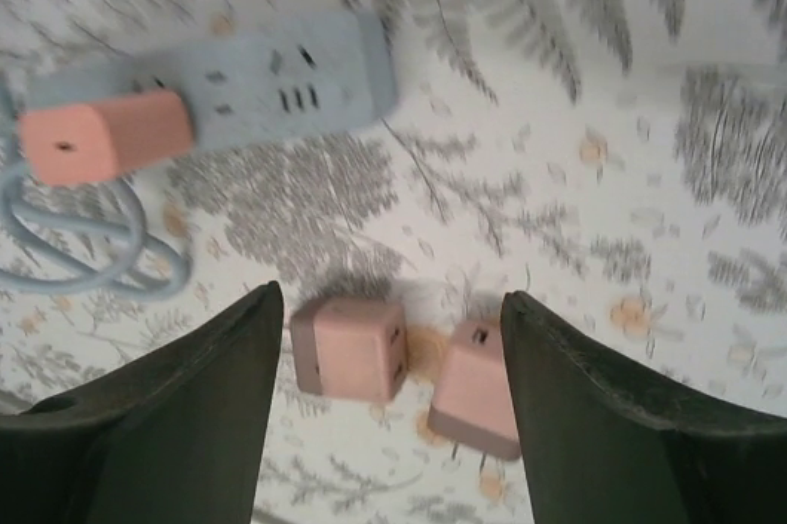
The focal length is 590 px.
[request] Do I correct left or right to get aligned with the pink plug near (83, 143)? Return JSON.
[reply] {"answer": "left"}
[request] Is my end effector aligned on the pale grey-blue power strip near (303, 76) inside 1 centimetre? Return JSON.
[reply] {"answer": false}
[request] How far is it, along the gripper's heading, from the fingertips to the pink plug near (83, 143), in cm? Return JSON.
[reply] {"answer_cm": 7.0}
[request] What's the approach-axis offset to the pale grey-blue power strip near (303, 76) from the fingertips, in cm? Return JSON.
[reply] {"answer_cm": 9.9}
